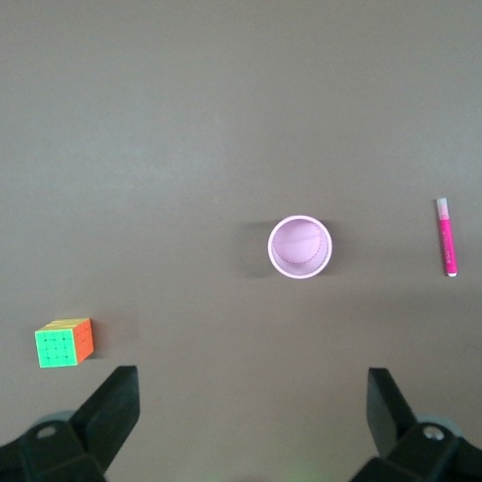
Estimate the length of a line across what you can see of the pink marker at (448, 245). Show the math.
Physical size ≈ 13.2 cm
Opposite edges: (442, 198), (452, 276)
Size in pixels = √((452 − 442)² + (276 − 198)²) = 79 px
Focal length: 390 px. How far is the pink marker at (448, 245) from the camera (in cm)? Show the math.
Depth = focal length × physical size ÷ size in pixels = 390 × 13.2 ÷ 79 = 65.2 cm
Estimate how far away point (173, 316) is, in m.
0.66
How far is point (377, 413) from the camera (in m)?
0.14
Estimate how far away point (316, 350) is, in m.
0.67
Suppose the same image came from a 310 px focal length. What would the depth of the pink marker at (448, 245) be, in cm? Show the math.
Depth = focal length × physical size ÷ size in pixels = 310 × 13.2 ÷ 79 = 51.8 cm
